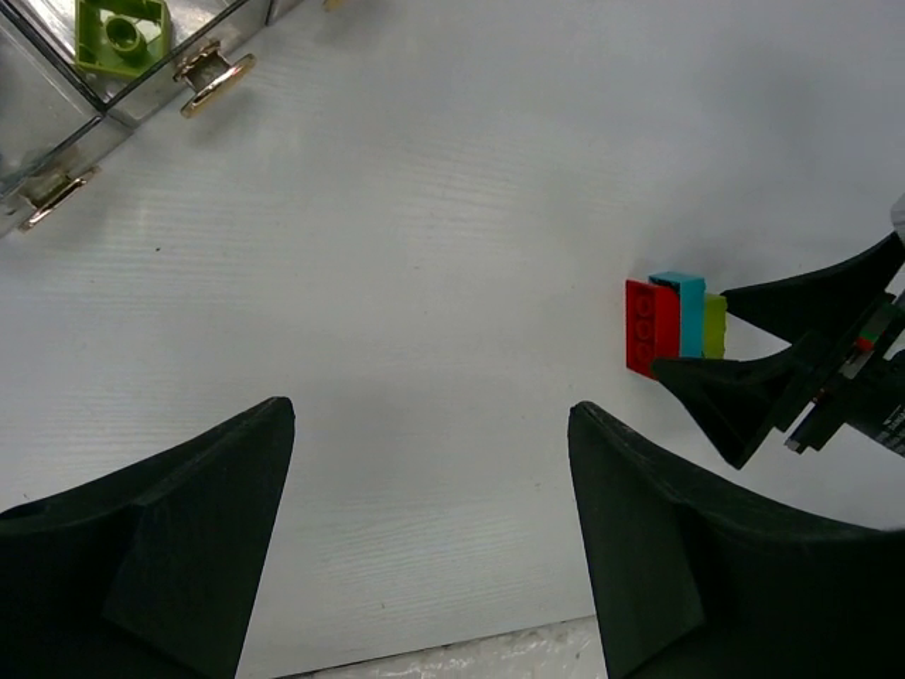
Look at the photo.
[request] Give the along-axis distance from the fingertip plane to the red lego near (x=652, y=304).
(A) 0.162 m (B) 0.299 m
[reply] A
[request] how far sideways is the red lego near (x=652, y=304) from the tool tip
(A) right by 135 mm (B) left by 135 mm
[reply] A
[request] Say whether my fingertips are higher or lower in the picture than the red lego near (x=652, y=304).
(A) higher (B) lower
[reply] B
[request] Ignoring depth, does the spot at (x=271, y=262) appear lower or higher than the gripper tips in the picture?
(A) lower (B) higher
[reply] B
